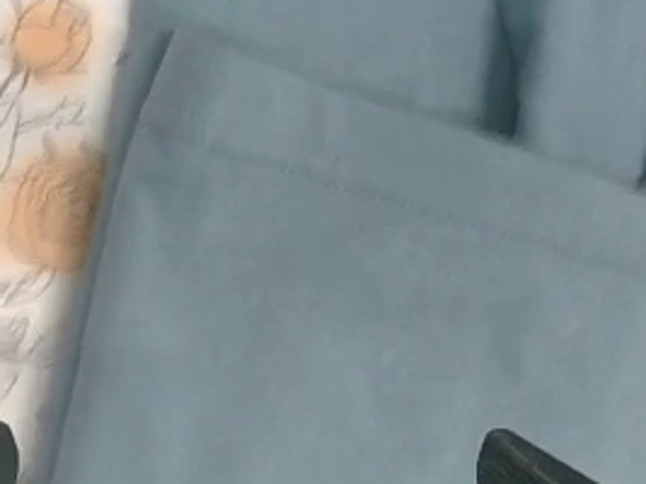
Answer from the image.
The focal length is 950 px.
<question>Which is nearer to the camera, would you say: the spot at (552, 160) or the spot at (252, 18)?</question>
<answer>the spot at (252, 18)</answer>
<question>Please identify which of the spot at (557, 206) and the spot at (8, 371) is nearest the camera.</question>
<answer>the spot at (8, 371)</answer>
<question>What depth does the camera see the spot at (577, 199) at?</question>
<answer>~29.6 cm</answer>
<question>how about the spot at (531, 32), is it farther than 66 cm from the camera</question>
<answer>no</answer>
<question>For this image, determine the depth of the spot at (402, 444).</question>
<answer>~27.5 cm</answer>
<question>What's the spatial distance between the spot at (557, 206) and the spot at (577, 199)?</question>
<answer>~0.8 cm</answer>
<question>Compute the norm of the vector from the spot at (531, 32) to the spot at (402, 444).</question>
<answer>~12.5 cm</answer>
